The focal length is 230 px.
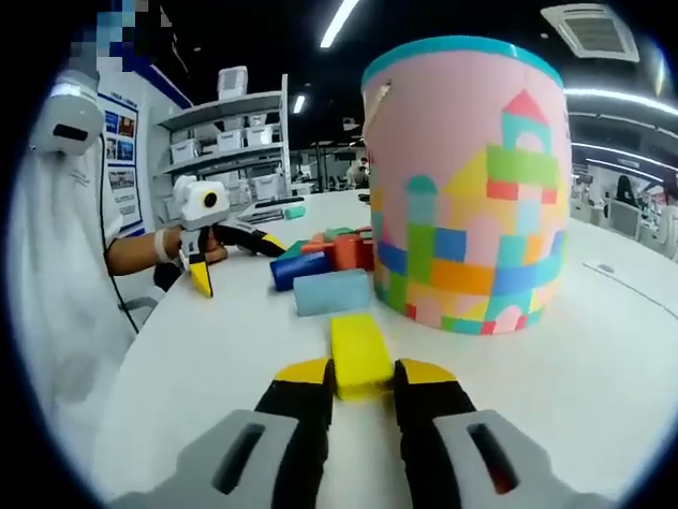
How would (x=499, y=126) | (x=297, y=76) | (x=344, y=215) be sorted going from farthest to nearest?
(x=297, y=76) → (x=344, y=215) → (x=499, y=126)

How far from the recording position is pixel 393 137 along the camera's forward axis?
12.9cm

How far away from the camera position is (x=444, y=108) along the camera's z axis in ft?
0.314

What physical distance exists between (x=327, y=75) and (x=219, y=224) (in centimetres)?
382.5

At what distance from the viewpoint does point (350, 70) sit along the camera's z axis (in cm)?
269.9

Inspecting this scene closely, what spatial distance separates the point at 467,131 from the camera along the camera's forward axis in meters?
0.094

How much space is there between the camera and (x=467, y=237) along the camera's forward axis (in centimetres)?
11.4

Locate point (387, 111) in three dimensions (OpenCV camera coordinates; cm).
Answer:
(3.0, -9.4, 12.4)

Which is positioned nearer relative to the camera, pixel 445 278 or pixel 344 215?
pixel 445 278

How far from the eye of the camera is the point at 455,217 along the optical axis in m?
0.115

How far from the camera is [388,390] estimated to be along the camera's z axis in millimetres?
99

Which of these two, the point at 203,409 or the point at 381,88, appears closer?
the point at 203,409

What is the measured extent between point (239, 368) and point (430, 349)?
0.125 meters

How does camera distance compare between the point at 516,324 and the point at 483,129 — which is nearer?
the point at 483,129

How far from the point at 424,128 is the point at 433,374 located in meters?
0.129

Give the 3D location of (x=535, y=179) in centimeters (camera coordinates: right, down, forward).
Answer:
(11.0, -4.4, 8.6)

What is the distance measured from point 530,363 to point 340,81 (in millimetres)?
4276

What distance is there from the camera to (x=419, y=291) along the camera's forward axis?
0.147 metres

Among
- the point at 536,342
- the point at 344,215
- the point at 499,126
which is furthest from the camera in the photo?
the point at 344,215

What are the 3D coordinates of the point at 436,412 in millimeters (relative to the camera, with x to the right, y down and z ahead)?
(32, 55, 58)

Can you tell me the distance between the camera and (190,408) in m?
0.088

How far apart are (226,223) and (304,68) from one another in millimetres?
3585

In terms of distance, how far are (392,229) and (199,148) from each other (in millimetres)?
2745
